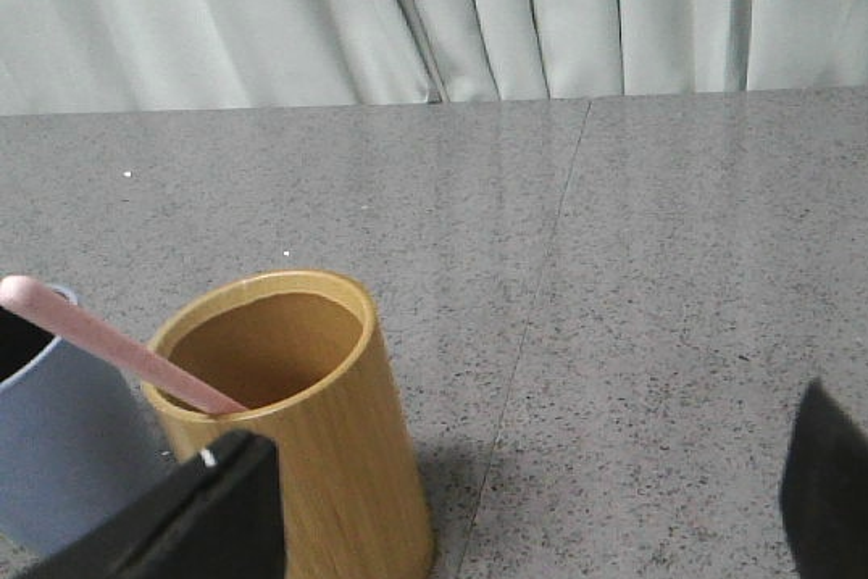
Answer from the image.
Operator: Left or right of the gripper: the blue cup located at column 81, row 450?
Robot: Left, as far as I can tell.
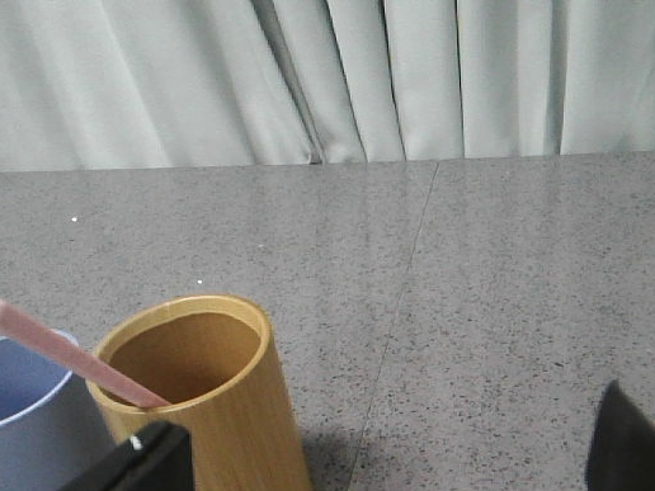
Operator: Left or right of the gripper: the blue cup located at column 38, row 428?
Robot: Left, as far as I can tell.
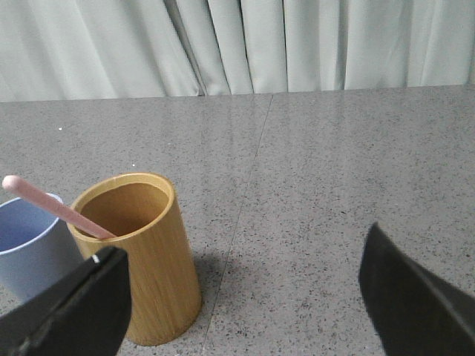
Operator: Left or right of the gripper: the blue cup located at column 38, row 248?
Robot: Left, as far as I can tell.
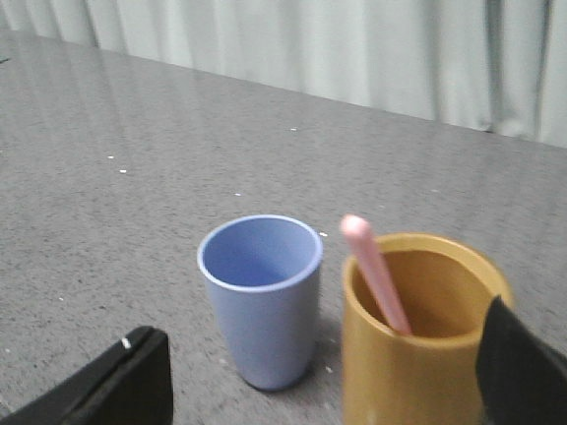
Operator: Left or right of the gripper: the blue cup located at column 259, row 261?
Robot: Left, as far as I can tell.
